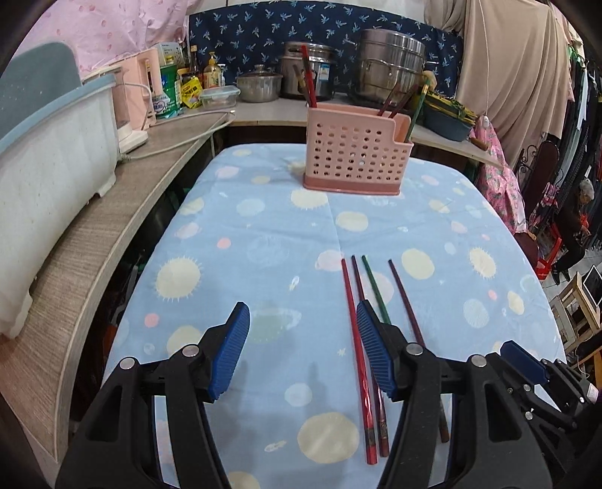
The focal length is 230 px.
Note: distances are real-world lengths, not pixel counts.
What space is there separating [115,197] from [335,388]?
386 millimetres

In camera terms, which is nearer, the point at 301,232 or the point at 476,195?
the point at 301,232

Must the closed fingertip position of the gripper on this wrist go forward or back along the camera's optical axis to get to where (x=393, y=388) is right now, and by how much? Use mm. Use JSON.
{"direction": "back", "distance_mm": 70}

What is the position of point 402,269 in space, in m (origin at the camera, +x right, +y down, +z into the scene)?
(0.132, 0.033, 0.283)

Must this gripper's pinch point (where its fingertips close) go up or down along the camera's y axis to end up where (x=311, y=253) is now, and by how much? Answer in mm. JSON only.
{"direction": "up", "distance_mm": 23}

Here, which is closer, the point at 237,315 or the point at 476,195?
the point at 237,315

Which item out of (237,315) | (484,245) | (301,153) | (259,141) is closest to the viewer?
(237,315)

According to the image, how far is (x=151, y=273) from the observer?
10.05 inches

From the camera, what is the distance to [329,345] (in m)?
0.21

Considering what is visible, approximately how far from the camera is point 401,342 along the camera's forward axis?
0.262 ft

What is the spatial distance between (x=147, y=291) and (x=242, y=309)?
20.5 cm

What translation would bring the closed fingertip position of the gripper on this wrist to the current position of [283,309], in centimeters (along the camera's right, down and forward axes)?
(-1.9, 3.5, 10.8)

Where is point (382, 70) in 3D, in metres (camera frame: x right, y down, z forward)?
(0.292, -0.631, 0.633)

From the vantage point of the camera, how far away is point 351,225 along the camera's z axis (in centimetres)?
33.5

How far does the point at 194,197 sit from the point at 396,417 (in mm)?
423

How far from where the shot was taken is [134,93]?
39.5 centimetres

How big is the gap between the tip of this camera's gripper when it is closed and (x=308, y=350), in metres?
0.10

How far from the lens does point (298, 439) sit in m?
0.15

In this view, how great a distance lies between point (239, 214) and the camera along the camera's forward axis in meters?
0.34

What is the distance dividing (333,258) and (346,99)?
94.1cm

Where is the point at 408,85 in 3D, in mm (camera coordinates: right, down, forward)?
(406, -605, 666)

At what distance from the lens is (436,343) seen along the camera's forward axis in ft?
0.69

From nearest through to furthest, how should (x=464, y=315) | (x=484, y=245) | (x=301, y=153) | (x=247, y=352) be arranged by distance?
1. (x=247, y=352)
2. (x=464, y=315)
3. (x=484, y=245)
4. (x=301, y=153)

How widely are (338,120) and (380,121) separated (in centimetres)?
6.6

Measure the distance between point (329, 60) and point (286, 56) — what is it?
172 millimetres

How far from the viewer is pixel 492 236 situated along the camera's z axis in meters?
0.34

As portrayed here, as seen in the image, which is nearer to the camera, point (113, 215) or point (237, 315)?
point (237, 315)
